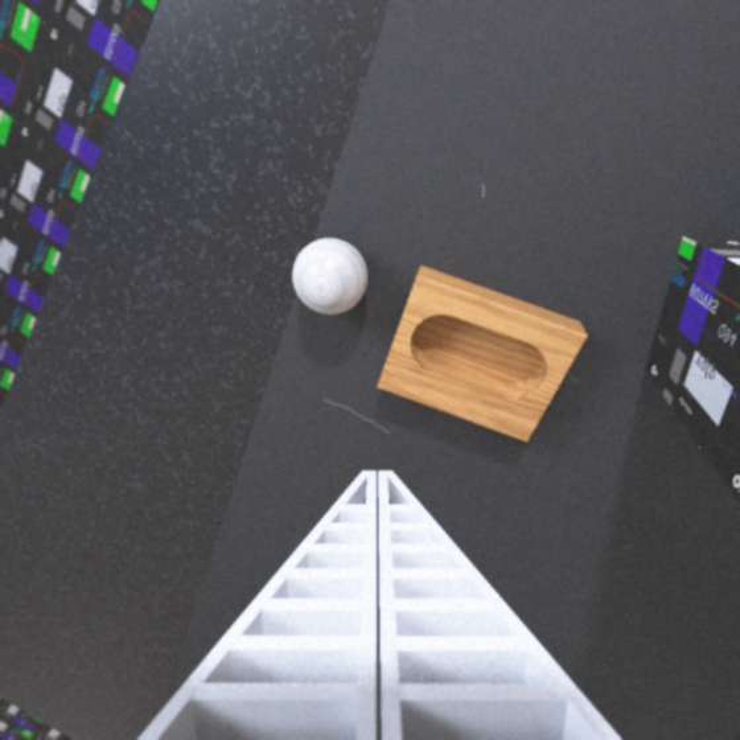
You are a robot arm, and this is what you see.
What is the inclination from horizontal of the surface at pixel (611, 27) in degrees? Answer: 0 degrees
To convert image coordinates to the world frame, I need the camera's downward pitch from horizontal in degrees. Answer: 62 degrees
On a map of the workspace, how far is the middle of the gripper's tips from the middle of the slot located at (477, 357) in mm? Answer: 26 millimetres
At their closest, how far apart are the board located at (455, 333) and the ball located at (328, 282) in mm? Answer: 16 millimetres
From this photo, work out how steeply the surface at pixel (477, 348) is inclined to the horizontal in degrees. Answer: 0 degrees
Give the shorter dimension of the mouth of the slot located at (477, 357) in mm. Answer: 23 millimetres
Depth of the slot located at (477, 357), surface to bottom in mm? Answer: 13 millimetres
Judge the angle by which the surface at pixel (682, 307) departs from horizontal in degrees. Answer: 90 degrees
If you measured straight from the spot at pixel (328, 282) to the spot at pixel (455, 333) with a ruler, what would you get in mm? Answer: 55 millimetres
